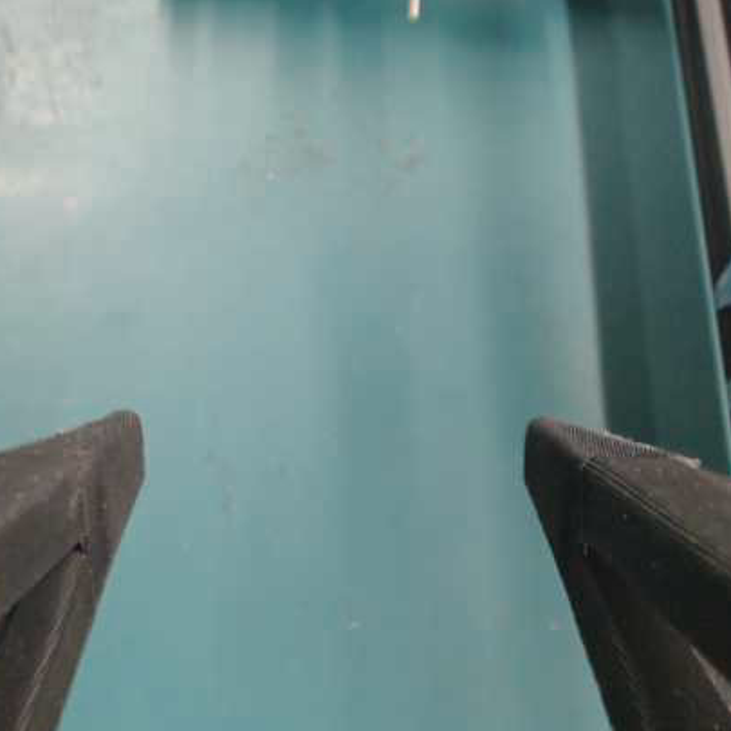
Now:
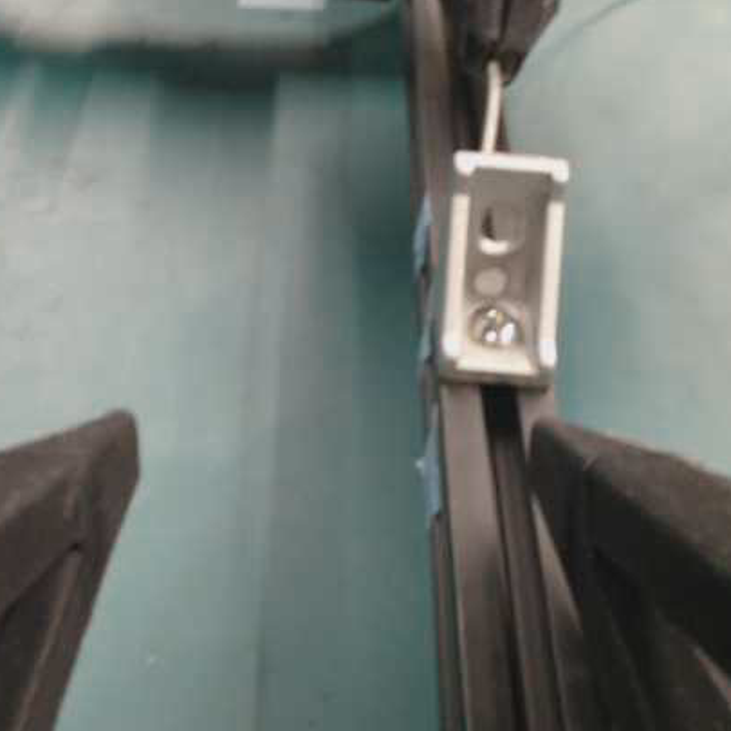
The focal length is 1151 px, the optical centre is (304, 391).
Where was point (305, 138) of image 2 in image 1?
[582, 94]
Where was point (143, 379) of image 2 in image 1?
[499, 377]
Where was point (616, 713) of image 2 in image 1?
on the gripper
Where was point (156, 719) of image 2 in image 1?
[564, 667]
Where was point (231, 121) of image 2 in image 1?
[515, 76]
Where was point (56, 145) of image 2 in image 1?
[374, 116]
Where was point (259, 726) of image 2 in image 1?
hidden
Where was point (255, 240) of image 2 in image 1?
[558, 223]
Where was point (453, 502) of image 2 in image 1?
out of view
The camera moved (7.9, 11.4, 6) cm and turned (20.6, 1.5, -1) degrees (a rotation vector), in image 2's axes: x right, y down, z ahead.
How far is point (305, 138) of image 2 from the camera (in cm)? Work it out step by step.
Match in image 1: (582, 94)
Lens distortion: small
Corrected for the turn = (582, 94) rotated by (-20.6, -1.5, 1) degrees = (545, 520)
Parallax in y = 520 − 138 = 382 px
Pixels from centre = 520 − 391 = 129 px
Depth = (focal length × move down − pixels from centre × move ahead) / parallax = (1151 × 11.4 − 129 × 6) / 382 = (13121.4 − 774) / 382 = 12347.4 / 382 = 32.3 cm
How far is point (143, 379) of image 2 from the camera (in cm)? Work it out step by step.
Match in image 1: (499, 377)
Lens distortion: small
Corrected for the turn = (499, 377) rotated by (-20.6, -1.5, 1) degrees = (476, 810)
Parallax in y = 810 − 379 = 431 px
Pixels from centre = 810 − 391 = 419 px
Depth = (focal length × move down − pixels from centre × move ahead) / parallax = (1151 × 11.4 − 419 × 6) / 431 = (13121.4 − 2514) / 431 = 10607.4 / 431 = 24.6 cm
